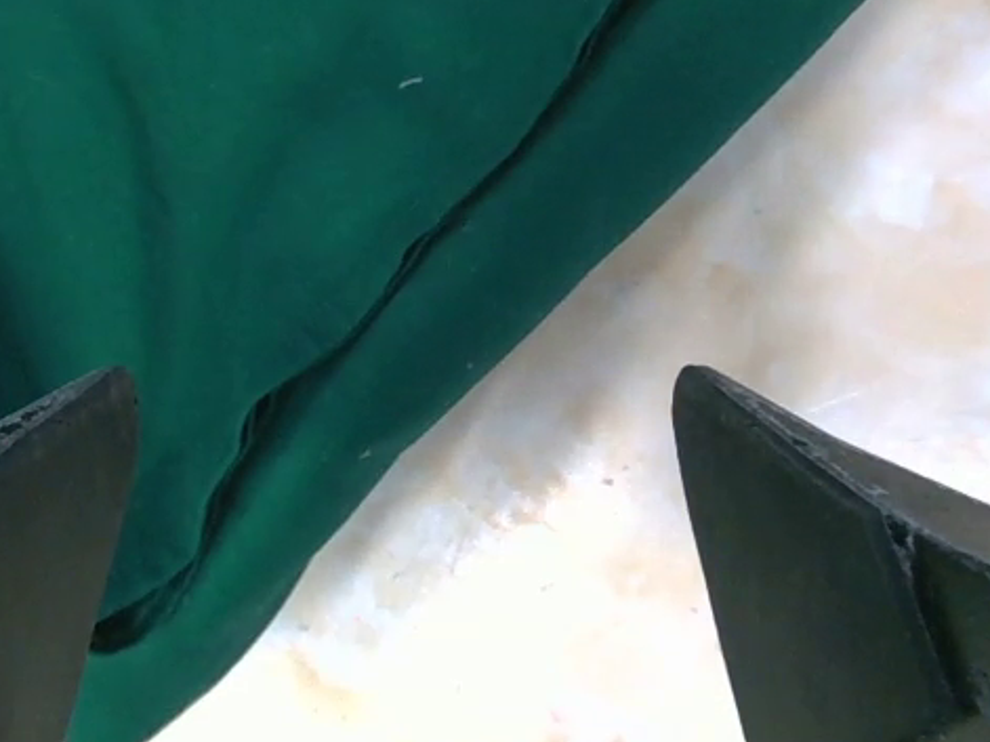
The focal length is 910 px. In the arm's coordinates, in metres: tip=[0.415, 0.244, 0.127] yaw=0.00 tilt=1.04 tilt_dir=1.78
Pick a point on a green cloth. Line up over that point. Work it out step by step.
Green cloth: at (183, 64)
Going straight down, the gripper lands at: (485, 384)
Gap right in the picture: about -0.073 m
Gap up in the picture: about 0.077 m
Picture right, in the arm's axes = (cos(yaw), sin(yaw)) = (cos(0.00), sin(0.00)) = (1.000, 0.000)
Picture up, in the arm's axes = (-sin(yaw), cos(yaw)) = (0.000, 1.000)
Move = gap right * picture right + gap up * picture up = -0.073 * (1.000, 0.000) + 0.077 * (0.000, 1.000) = (-0.073, 0.077) m
Goal = tip + move = (0.415, 0.244) + (-0.073, 0.077) = (0.342, 0.321) m
Length of the move = sqrt((-0.073)^2 + 0.077^2) = 0.106 m
Lined up before moving (within 0.02 m)? 0.106 >= 0.02, so no
